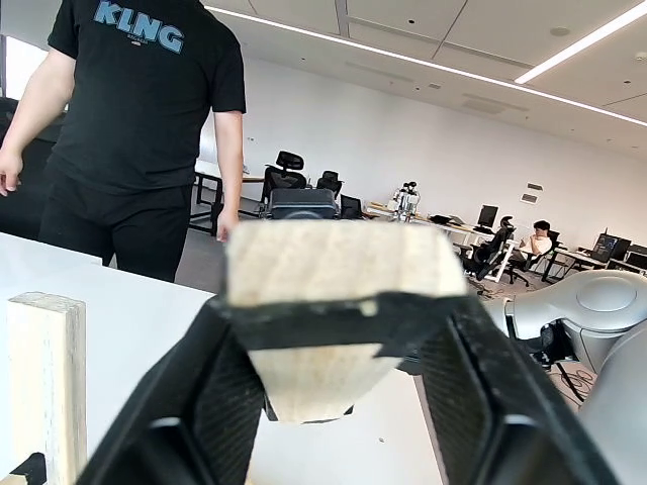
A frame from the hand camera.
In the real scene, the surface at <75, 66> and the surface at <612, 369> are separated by 1223 millimeters, point to point.
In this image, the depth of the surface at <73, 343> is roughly 192 millimeters.
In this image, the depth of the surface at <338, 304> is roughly 54 millimeters.
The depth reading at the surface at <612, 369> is 245 millimeters.
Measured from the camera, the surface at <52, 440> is 189 millimeters away.
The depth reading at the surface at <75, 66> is 800 millimeters.
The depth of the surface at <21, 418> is 187 millimeters.
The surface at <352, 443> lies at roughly 421 millimeters from the camera.
